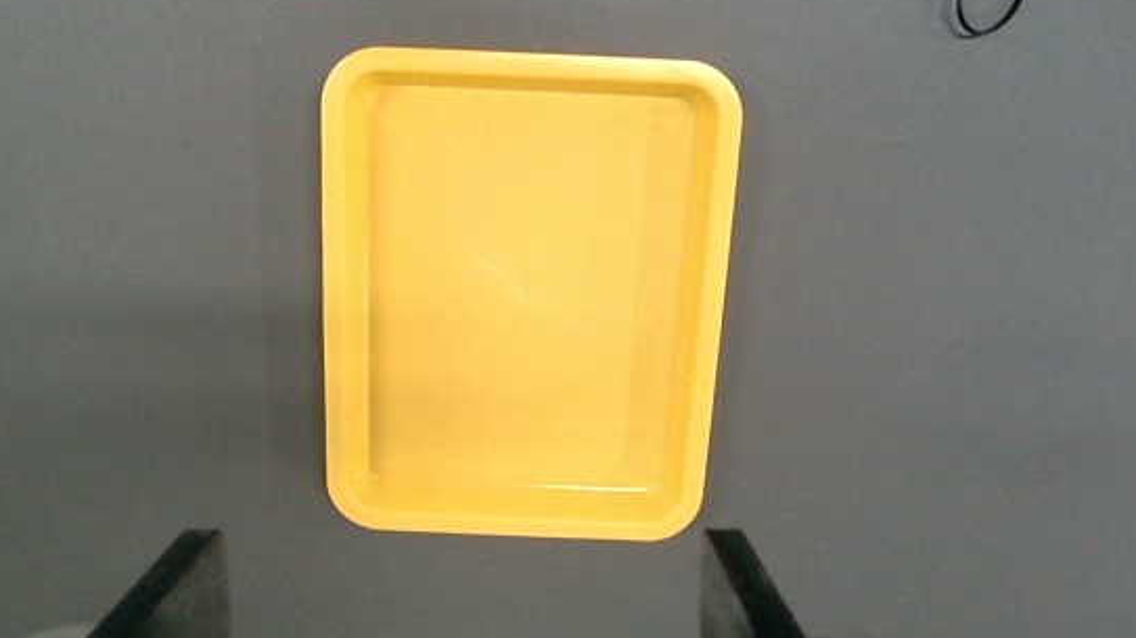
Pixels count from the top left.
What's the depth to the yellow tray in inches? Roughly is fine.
22 inches
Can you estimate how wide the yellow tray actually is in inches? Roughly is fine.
10 inches
